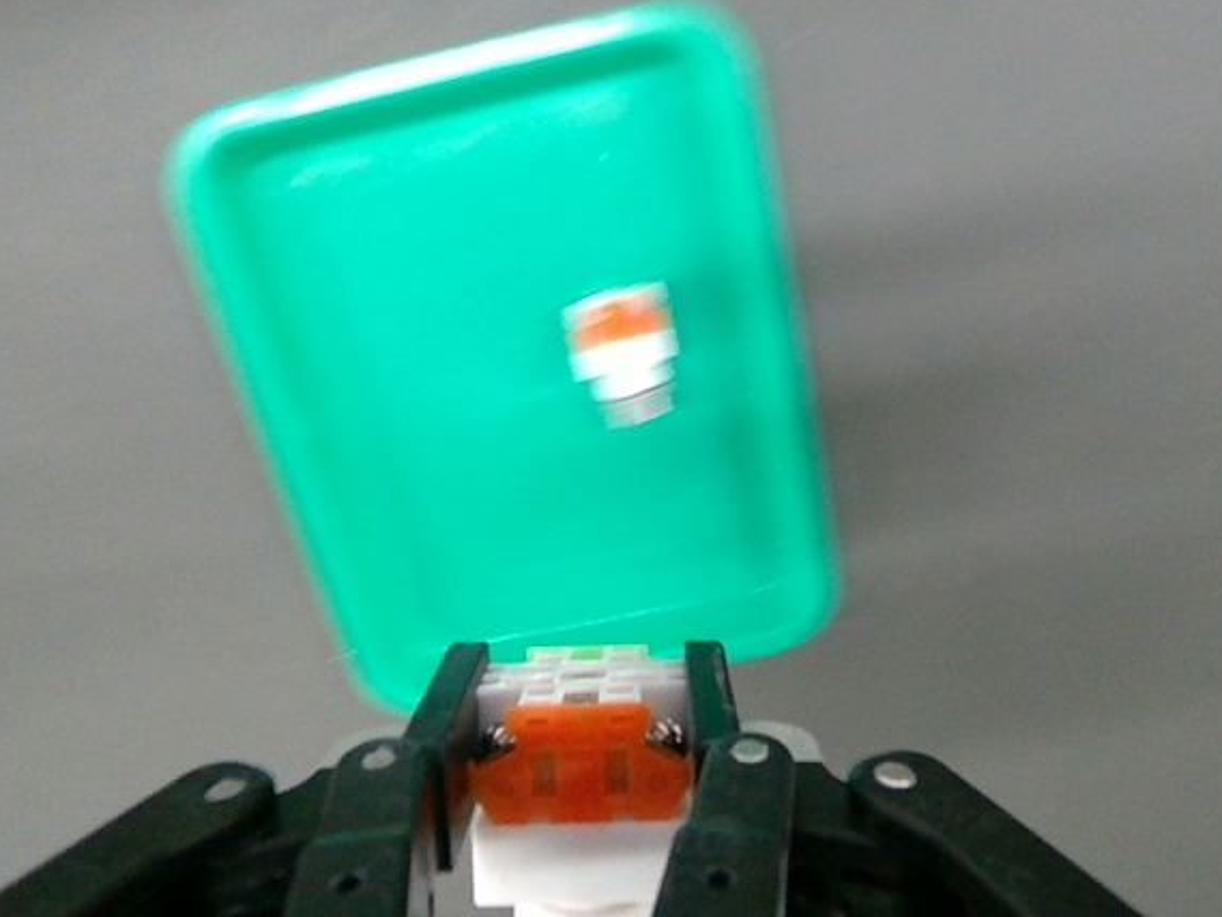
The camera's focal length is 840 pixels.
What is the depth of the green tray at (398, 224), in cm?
42.4
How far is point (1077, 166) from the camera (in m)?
0.402
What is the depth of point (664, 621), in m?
0.474
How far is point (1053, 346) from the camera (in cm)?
43.1
